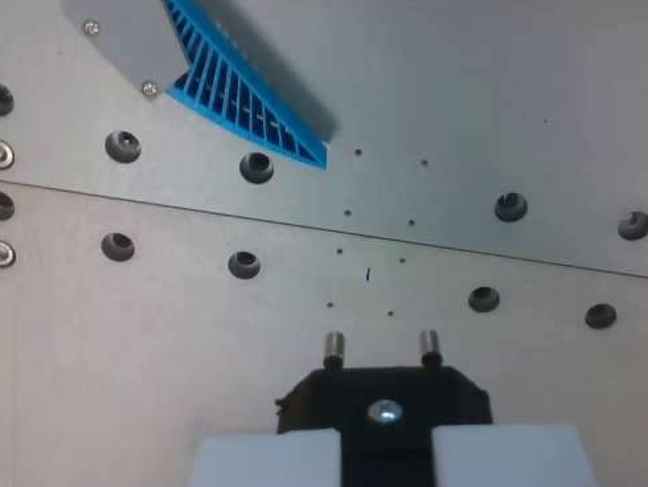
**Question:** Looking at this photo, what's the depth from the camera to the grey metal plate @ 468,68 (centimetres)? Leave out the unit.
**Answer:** 40.4

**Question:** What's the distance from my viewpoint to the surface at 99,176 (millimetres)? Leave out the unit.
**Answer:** 441

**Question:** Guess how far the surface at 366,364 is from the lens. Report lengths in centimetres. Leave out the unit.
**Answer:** 49.3

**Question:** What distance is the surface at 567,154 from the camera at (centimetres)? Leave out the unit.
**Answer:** 42.4

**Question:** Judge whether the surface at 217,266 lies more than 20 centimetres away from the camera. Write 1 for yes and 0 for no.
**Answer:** 1

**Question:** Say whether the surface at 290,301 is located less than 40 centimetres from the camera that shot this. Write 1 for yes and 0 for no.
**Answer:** 0

